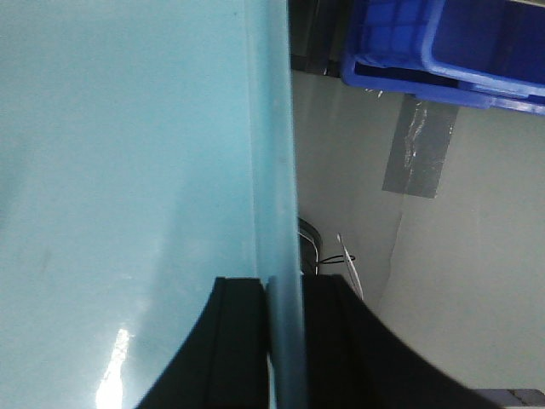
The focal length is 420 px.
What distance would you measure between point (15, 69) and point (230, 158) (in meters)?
0.101

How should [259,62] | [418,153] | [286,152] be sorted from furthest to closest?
[418,153] → [259,62] → [286,152]

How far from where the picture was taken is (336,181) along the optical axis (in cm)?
104.1

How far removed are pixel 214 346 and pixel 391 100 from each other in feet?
3.942

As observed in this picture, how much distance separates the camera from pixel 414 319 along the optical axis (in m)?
1.042

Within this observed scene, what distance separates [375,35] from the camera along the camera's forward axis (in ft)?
2.054

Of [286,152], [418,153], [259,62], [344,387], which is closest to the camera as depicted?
[344,387]

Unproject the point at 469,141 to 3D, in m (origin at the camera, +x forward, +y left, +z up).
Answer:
(1.081, -0.503, 0.124)

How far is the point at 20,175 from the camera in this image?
0.191 metres

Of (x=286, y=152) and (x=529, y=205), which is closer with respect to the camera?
(x=286, y=152)

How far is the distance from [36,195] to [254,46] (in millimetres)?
118

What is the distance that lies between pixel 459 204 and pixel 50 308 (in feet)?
3.390

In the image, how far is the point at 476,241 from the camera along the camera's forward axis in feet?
3.474

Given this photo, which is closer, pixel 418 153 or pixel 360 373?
pixel 360 373

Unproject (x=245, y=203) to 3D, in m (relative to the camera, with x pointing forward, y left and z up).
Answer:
(0.193, 0.012, -0.006)

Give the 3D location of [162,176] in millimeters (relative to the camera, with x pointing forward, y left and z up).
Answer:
(190, 49, 6)

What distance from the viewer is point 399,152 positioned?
1.035 metres

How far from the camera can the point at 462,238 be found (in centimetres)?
106.6

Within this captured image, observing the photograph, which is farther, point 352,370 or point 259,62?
point 259,62

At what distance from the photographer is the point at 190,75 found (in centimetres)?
19.1

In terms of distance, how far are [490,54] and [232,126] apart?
3.975 ft

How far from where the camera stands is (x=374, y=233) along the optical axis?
1038 millimetres
